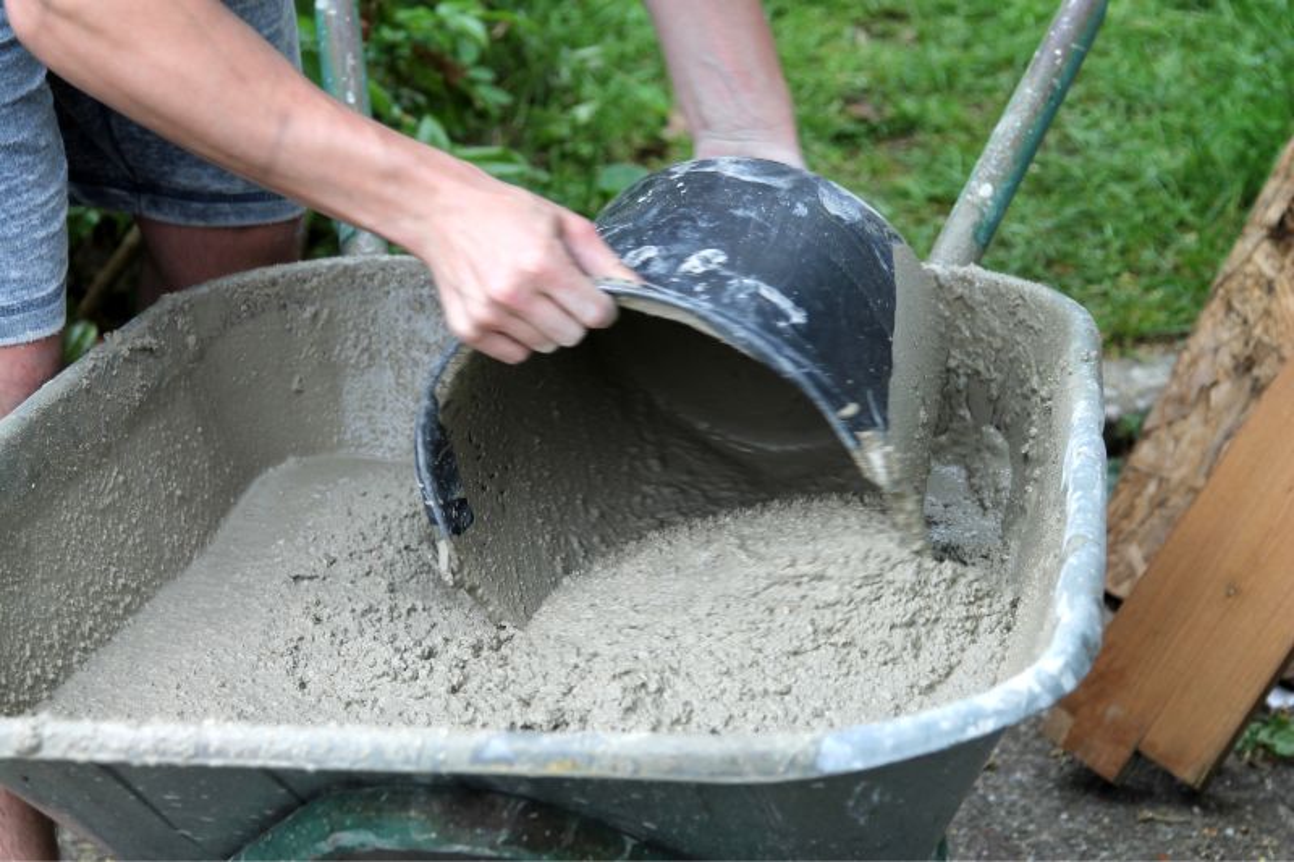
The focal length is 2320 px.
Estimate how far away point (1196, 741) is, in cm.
148.0
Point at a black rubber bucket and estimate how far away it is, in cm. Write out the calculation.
Location: (736, 309)
Edges: (416, 455), (901, 241)
Apparent size = √((901 − 416)² + (455 − 241)²) = 530 px
Actual size ≈ 29.0 cm
Distance from the camera = focal length × actual size / apparent size = 2320 × 29.0 / 530 = 126.9 cm
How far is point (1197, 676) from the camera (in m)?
1.478
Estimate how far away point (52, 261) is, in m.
1.319
